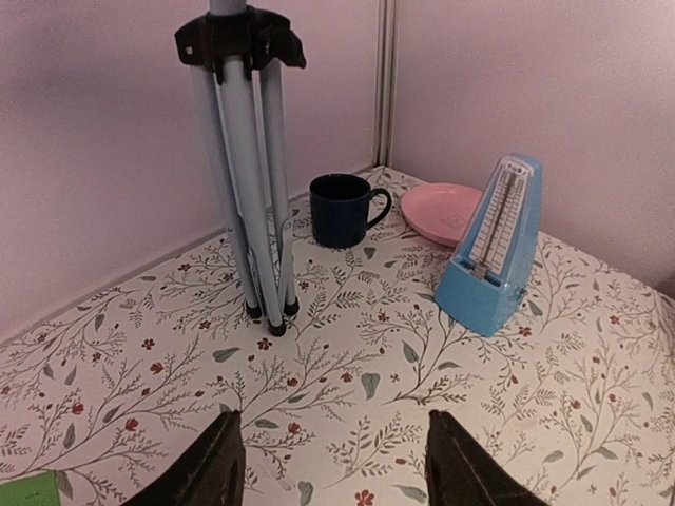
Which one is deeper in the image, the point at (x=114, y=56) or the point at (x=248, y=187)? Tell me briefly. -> Farther: the point at (x=114, y=56)
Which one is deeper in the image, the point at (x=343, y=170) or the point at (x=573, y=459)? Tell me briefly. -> Farther: the point at (x=343, y=170)
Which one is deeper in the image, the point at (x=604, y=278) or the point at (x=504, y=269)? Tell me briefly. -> Farther: the point at (x=604, y=278)
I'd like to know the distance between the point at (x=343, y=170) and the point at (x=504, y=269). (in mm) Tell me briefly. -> 489 millimeters
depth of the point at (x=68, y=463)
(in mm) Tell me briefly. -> 242 millimeters or so.
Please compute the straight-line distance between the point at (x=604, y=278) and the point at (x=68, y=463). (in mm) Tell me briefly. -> ~758 millimeters
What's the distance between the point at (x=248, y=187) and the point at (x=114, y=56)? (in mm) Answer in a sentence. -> It comes to 312 millimeters.
